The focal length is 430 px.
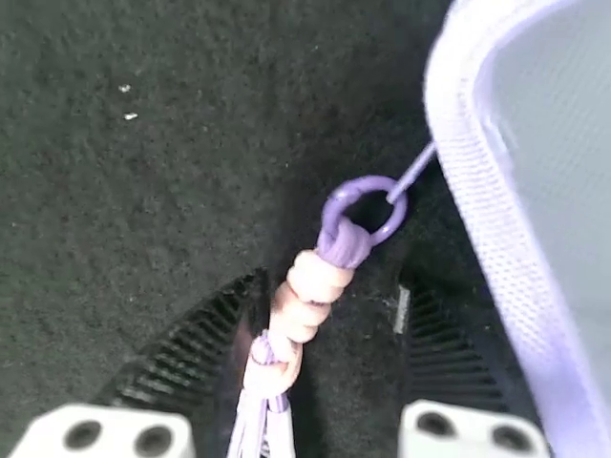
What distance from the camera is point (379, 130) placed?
109mm

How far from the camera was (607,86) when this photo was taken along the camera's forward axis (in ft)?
0.313

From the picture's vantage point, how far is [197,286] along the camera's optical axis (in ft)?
0.455

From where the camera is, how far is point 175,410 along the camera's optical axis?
82 mm

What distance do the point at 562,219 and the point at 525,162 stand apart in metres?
0.018

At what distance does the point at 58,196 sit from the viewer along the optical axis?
0.454 feet

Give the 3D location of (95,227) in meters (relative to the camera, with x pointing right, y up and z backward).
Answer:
(-0.066, -0.001, -0.139)

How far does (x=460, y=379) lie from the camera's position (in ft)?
0.289

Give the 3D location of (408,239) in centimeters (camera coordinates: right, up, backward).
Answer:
(3.0, -0.4, -12.2)

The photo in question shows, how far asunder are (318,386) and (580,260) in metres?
0.087

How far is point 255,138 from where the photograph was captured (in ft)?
0.381

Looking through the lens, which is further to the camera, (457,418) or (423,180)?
(423,180)

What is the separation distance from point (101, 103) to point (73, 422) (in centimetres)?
8.6

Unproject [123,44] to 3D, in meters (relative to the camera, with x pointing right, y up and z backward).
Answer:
(-0.047, 0.048, -0.115)

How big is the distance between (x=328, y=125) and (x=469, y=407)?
0.071m

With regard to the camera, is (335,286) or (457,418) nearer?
(457,418)

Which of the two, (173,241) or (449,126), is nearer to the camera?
(449,126)

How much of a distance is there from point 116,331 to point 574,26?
160mm

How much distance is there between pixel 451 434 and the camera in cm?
7.5

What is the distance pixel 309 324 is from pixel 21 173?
0.340 feet

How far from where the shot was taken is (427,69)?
0.332 ft
